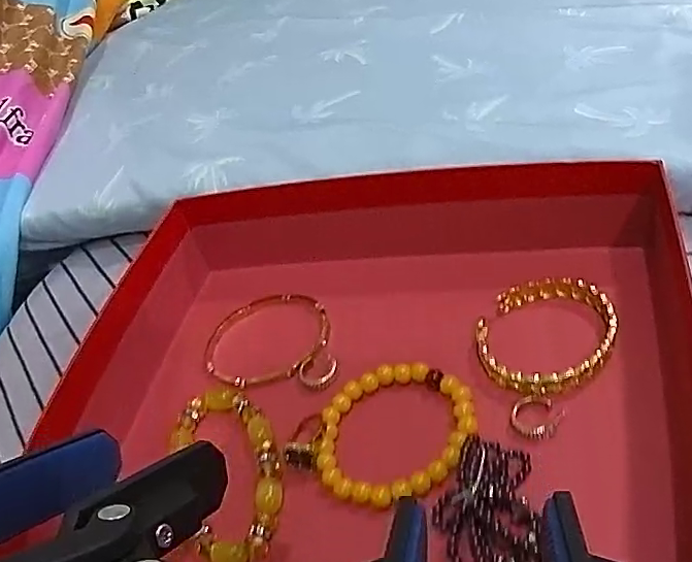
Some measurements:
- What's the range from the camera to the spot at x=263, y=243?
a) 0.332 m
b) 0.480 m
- a) 0.332 m
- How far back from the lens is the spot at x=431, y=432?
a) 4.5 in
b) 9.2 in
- b) 9.2 in
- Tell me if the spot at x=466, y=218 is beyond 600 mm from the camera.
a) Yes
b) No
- b) No
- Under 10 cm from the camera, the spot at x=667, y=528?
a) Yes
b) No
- b) No
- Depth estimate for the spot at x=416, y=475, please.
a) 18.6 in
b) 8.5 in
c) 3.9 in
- b) 8.5 in
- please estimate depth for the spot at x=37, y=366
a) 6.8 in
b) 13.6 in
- b) 13.6 in
